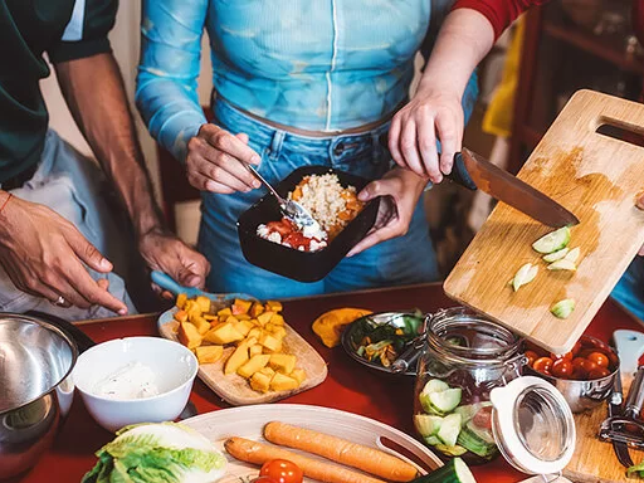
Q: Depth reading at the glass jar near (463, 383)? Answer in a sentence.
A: That's 1.13 meters.
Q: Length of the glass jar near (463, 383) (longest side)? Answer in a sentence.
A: It comes to about 0.14 meters.
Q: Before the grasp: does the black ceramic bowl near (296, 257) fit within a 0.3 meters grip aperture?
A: Yes
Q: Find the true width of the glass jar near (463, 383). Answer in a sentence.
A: I'd put it at 0.10 meters.
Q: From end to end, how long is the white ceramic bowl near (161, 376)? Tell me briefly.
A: Roughly 0.13 meters.
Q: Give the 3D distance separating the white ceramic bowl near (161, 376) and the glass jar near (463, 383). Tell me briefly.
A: Around 0.33 meters.
